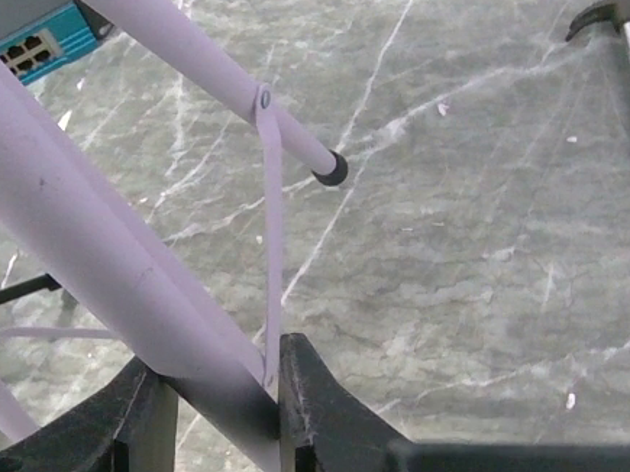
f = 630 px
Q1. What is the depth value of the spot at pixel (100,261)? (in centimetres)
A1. It's about 9.5 cm away.

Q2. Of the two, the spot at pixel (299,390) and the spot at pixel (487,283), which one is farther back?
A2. The spot at pixel (487,283), it's more distant.

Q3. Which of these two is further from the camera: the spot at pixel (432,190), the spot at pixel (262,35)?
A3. The spot at pixel (262,35) is more distant.

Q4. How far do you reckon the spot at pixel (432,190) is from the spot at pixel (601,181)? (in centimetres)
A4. Looks like 9.2 cm.

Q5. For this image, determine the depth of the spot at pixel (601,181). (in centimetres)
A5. The depth is 36.8 cm.

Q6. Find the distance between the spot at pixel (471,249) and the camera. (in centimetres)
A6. 36.0 cm or so.

